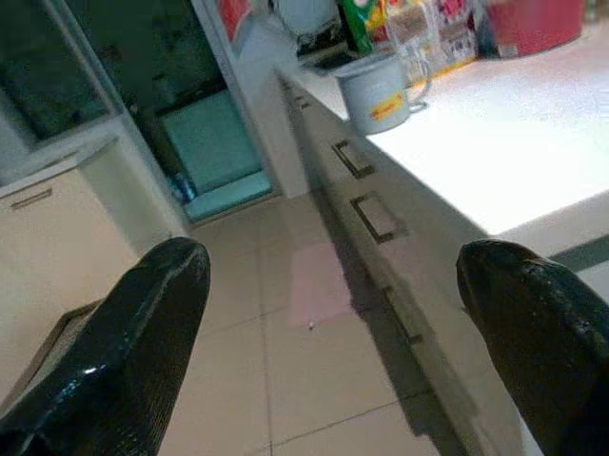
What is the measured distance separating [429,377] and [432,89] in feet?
2.07

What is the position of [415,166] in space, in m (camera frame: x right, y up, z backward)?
(0.106, 0.054, -0.370)

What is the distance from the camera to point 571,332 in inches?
2.45

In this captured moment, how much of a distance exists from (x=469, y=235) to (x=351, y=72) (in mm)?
272

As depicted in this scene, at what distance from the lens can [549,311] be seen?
67 mm

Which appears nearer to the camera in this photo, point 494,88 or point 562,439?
point 562,439

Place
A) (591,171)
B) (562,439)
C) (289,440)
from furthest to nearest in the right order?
(289,440) → (591,171) → (562,439)

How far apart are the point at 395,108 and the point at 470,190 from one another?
8.51 inches

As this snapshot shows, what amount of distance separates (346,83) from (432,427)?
792mm

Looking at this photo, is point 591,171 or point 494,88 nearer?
point 591,171

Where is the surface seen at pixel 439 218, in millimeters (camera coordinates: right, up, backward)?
(114, 3, -329)

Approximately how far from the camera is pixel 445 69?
0.61 meters

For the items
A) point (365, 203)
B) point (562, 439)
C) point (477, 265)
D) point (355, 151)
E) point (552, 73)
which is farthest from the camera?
point (365, 203)

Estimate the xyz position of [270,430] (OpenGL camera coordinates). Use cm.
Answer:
(-8.9, -54.4, -100.5)

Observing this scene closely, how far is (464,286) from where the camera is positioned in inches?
3.92

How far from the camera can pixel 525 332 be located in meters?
0.07

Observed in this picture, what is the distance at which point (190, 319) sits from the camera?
87mm

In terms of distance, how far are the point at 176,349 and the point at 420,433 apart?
958mm

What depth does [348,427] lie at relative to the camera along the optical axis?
3.079 ft

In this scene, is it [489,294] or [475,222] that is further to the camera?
[475,222]

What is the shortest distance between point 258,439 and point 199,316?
1053 millimetres

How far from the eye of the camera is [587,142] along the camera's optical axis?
29.1 centimetres

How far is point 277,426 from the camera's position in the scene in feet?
3.32
